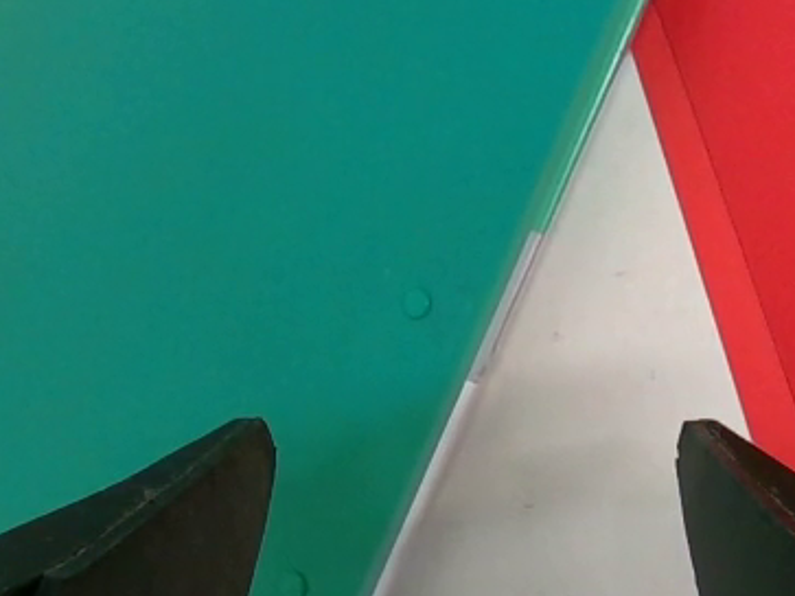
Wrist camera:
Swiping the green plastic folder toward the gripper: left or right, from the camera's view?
right
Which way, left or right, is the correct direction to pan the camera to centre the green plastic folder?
left
